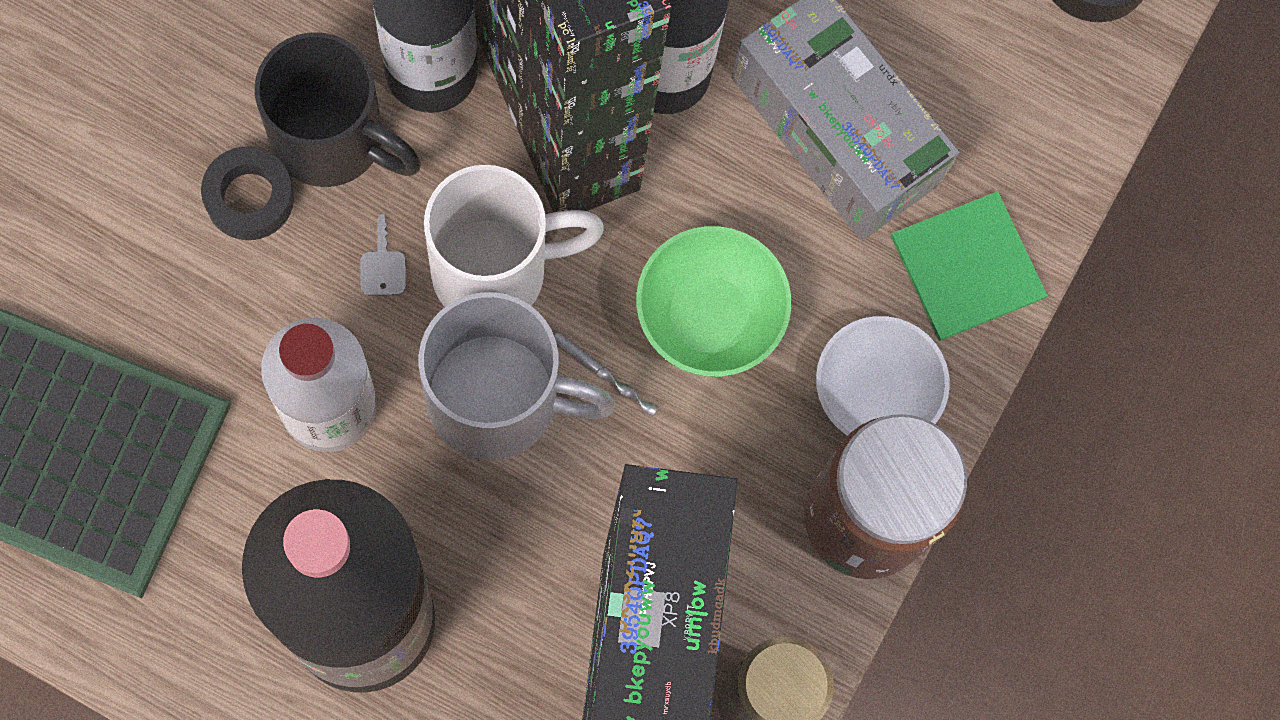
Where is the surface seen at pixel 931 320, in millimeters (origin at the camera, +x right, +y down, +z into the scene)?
(185, -25, 1388)

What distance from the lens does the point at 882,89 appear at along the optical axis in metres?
1.356

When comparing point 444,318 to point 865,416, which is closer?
point 444,318

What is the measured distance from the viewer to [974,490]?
2.046 meters

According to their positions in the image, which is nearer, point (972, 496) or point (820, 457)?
point (820, 457)

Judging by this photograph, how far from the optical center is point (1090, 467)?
2.057 meters

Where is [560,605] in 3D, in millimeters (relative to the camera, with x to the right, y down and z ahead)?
(-49, 150, 1337)

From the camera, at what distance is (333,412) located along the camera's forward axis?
4.118ft

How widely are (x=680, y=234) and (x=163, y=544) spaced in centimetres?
36.7

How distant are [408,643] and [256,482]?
193 millimetres

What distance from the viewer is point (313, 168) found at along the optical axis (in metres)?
1.357

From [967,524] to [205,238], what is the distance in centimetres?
90.6

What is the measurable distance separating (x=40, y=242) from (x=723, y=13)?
45.2 centimetres

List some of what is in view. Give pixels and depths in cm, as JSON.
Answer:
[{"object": "jar", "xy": [885, 496], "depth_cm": 122.0}, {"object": "bowl", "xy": [713, 301], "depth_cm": 138.3}]

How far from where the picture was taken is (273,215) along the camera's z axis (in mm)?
1366

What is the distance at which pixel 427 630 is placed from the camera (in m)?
1.271

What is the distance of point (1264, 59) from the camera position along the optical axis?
2163 mm

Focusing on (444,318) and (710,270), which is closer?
(444,318)
